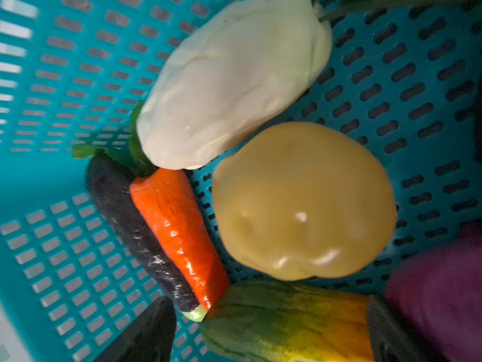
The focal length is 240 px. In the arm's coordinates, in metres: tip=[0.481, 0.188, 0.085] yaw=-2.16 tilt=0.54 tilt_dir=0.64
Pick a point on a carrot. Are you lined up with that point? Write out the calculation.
Carrot: pixel (163, 197)
Where the gripper would land: (321, 232)
Offset right in the picture ≈ -0.103 m
Offset up in the picture ≈ 0.013 m
Picture right, in the arm's axes = (cos(yaw), sin(yaw)) = (cos(-2.16), sin(-2.16)) = (-0.556, -0.831)
Picture up, in the arm's axes = (-sin(yaw), cos(yaw)) = (0.831, -0.556)
Move = offset right * picture right + offset up * picture up = -0.103 * (-0.556, -0.831) + 0.013 * (0.831, -0.556) = (0.068, 0.078) m
Goal = tip + move = (0.481, 0.188) + (0.068, 0.078) = (0.549, 0.266) m
Distance to move = sqrt(0.068^2 + 0.078^2) = 0.103 m
Lined up (within 0.02 m)? 0.103 >= 0.02, so no
